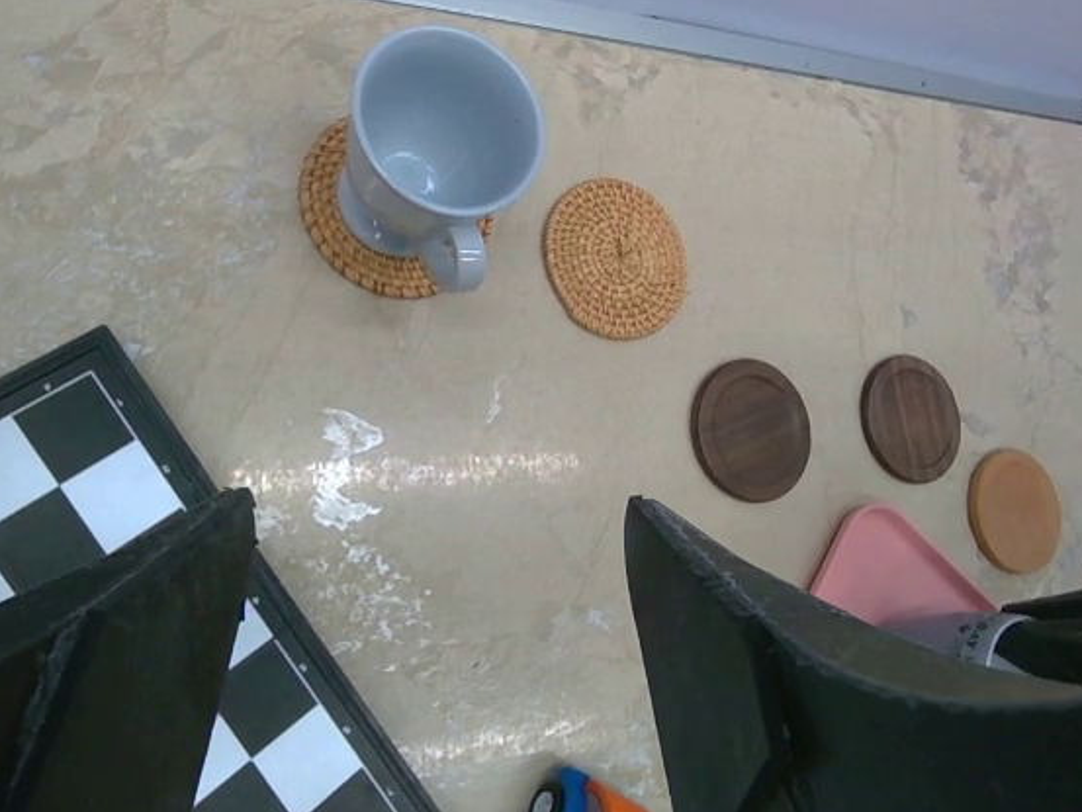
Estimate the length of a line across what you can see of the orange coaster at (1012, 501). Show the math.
Real size ≈ 8.9 cm
Edge pixels: (1015, 451), (1015, 572)
Size in pixels = 572 - 451 = 121 px
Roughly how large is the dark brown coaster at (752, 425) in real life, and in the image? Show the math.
Real size ≈ 8.8 cm
Edge pixels: (750, 360), (750, 501)
Size in pixels = 501 - 360 = 141 px
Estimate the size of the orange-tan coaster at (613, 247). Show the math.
Real size ≈ 9.8 cm
Edge pixels: (583, 184), (647, 333)
Size in pixels = √((647 - 583)² + (333 - 184)²) = 162 px
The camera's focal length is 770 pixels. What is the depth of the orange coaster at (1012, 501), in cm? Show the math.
Distance from the camera = focal length × real size / size in pixels = 770 × 8.9 / 121 = 56.6 cm
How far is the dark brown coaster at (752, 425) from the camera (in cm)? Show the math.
Distance from the camera = focal length × real size / size in pixels = 770 × 8.8 / 141 = 48.1 cm
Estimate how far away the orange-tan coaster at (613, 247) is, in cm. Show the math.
Distance from the camera = focal length × real size / size in pixels = 770 × 9.8 / 162 = 46.6 cm
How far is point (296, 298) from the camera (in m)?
0.390
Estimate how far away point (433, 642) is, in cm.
38.7
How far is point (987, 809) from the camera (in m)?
0.050
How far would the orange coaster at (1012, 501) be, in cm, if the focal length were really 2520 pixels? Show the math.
Distance from the camera = focal length × real size / size in pixels = 2520 × 8.9 / 121 = 185.4 cm
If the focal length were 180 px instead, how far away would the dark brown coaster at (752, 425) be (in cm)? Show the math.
Distance from the camera = focal length × real size / size in pixels = 180 × 8.8 / 141 = 11.2 cm
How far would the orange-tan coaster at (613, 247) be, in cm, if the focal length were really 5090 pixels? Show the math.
Distance from the camera = focal length × real size / size in pixels = 5090 × 9.8 / 162 = 307.9 cm
